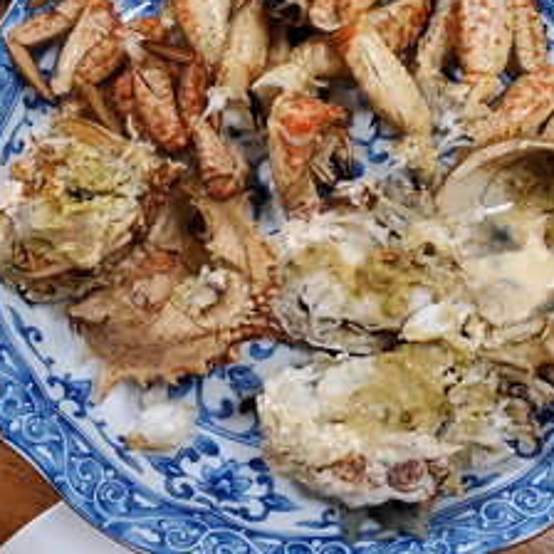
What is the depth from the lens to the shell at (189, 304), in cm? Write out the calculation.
Edge pixels: (68, 317), (270, 249)
Real span across the view ≈ 8.5 cm
Apparent span = √((270 − 68)² + (317 − 249)²) = 213 px
Focal length ≈ 740 px
Depth = focal length × real span / apparent span = 740 × 8.5 / 213 = 29.5 cm
